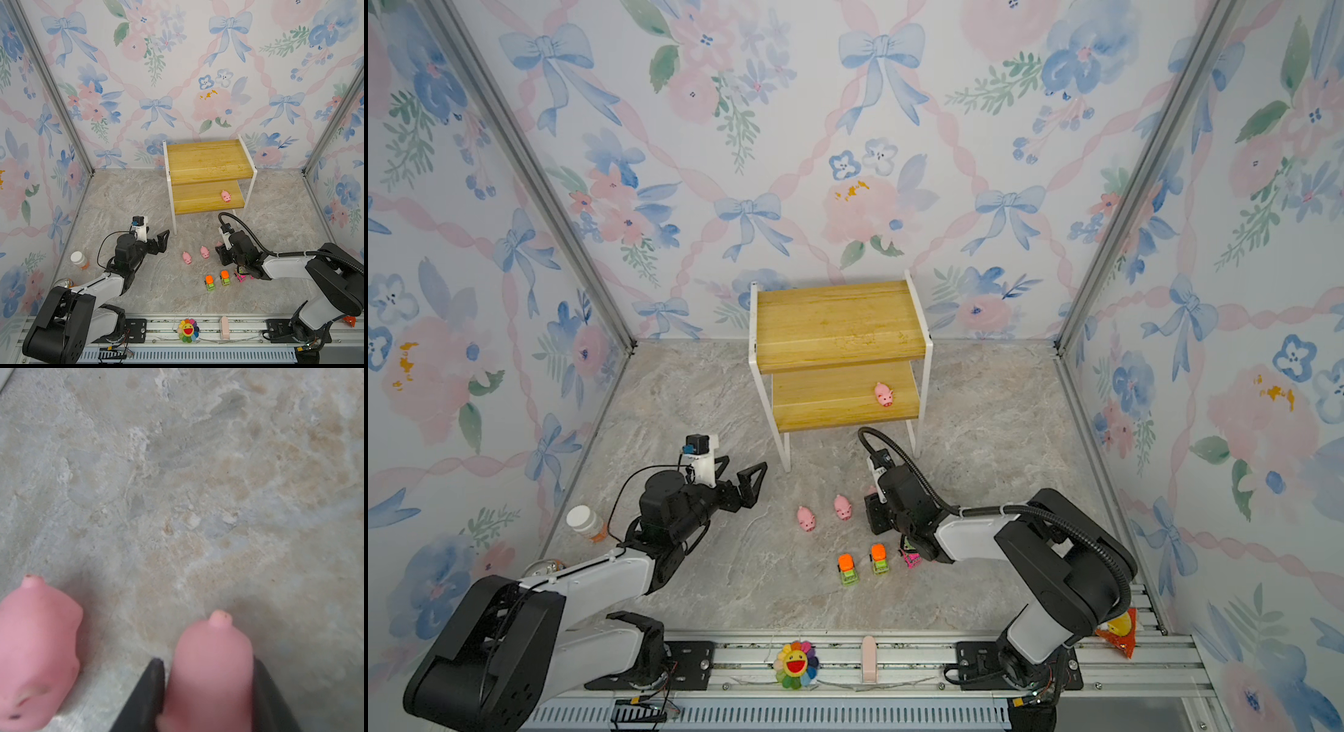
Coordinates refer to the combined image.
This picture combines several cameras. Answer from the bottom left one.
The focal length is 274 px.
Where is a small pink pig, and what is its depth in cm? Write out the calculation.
Position in the image: (212, 655)
Edges: (166, 691), (251, 685)
Size in pixels = √((251 − 166)² + (691 − 685)²) = 85 px
True size ≈ 2.6 cm
Depth = focal length × true size / size in pixels = 274 × 2.6 / 85 = 8.4 cm
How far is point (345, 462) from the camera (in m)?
0.122
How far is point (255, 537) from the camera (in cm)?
11.8
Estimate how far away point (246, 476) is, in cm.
12.7
